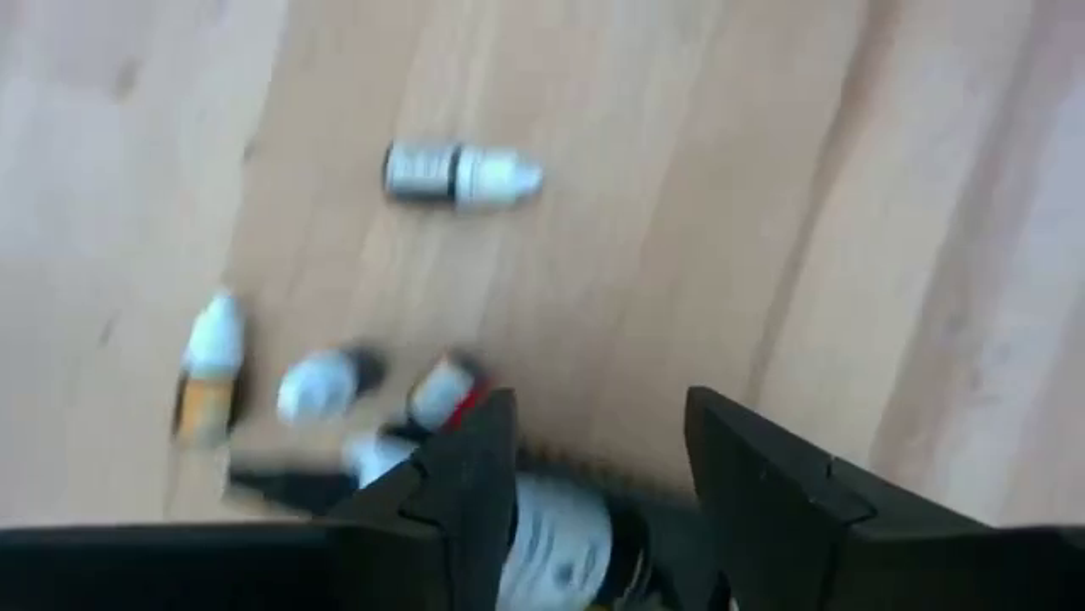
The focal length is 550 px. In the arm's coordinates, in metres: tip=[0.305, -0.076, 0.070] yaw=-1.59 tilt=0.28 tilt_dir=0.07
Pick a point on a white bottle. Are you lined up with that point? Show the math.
White bottle: pixel (560, 535)
Spot straight below the gripper: (584, 354)
Offset right in the picture ≈ -0.008 m
Offset up in the picture ≈ -0.041 m
Picture right, in the arm's axes = (cos(yaw), sin(yaw)) = (cos(-1.59), sin(-1.59)) = (-0.019, -1.000)
Picture up, in the arm's axes = (-sin(yaw), cos(yaw)) = (1.000, -0.019)
Move = offset right × picture right + offset up × picture up = -0.008 × (-0.019, -1.000) + (-0.041) × (1.000, -0.019) = (-0.041, 0.009) m
New position = tip + move = (0.305, -0.076) + (-0.041, 0.009) = (0.264, -0.067) m
Distance to move = √((-0.041)² + 0.009²) = 0.042 m
Lined up (within 0.02 m)? 0.042 ≥ 0.02, so no
